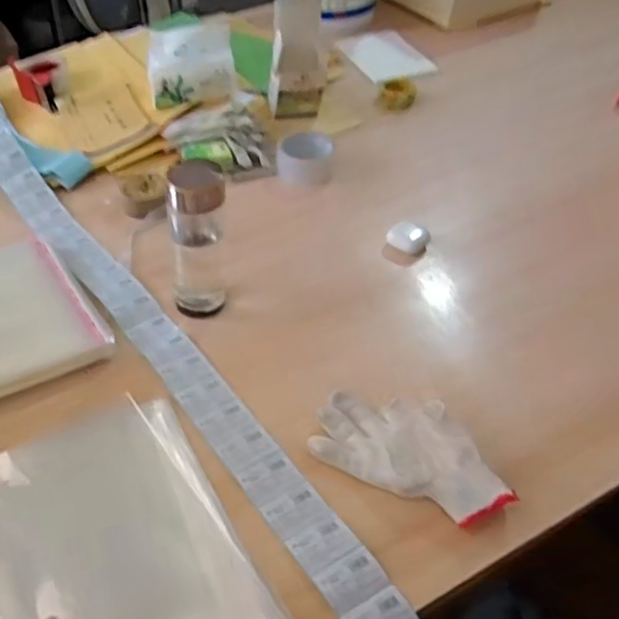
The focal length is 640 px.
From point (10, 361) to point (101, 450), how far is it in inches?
6.47

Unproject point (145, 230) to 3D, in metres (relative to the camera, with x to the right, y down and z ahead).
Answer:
(-0.237, -0.109, 0.887)

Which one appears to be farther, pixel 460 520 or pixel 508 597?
pixel 508 597

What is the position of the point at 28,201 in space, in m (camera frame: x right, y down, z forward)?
(-0.427, -0.163, 0.915)

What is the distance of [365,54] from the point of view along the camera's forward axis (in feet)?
4.396

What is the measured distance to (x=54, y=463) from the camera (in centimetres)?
60.9

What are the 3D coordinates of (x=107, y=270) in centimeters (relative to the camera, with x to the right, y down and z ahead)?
(-27.5, -5.0, 82.7)

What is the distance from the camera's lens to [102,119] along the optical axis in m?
1.078

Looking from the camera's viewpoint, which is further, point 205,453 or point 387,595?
point 205,453

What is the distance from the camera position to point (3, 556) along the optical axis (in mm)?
531

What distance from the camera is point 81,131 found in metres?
1.067

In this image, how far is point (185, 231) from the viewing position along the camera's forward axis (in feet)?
2.430

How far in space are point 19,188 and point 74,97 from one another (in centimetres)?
27.0

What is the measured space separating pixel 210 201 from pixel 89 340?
0.214 m

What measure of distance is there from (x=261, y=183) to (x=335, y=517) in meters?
0.544

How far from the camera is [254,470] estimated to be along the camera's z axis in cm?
63.0

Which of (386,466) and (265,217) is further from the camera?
(265,217)

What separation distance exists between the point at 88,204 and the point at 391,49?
0.691 m

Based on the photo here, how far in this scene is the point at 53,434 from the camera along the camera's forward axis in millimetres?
634

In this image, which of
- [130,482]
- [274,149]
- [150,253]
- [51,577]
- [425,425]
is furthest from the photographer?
[274,149]

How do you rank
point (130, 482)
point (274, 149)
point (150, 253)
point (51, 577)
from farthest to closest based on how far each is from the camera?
1. point (274, 149)
2. point (150, 253)
3. point (130, 482)
4. point (51, 577)

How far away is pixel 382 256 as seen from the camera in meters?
0.891

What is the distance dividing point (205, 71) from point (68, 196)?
1.052ft
